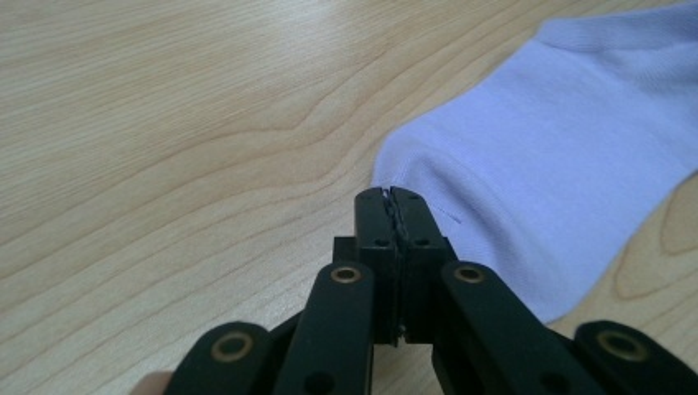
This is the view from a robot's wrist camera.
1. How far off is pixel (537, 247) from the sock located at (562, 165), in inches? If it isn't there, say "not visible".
1.6 in
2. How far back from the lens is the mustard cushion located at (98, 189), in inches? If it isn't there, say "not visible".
not visible
